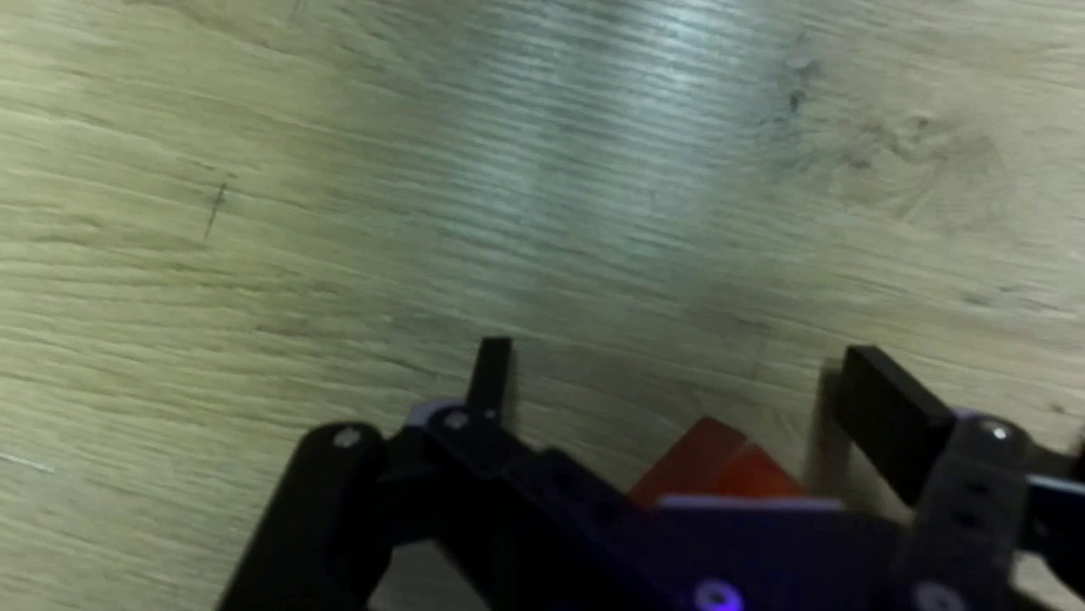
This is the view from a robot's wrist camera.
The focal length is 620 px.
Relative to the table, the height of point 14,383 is 0.0 centimetres.
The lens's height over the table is 16.5 centimetres.
